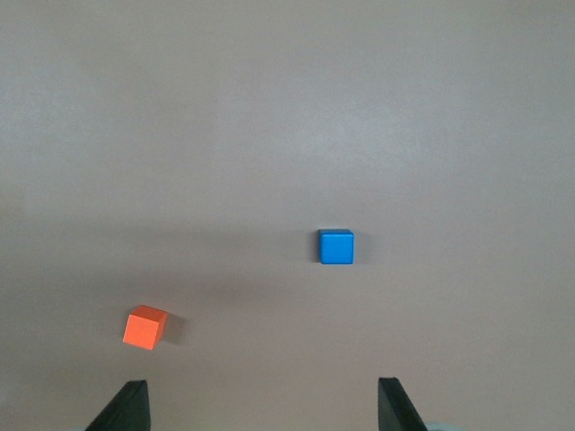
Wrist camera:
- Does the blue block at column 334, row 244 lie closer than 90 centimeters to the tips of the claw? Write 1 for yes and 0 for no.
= 1
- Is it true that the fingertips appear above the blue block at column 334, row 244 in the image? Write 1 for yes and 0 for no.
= 0
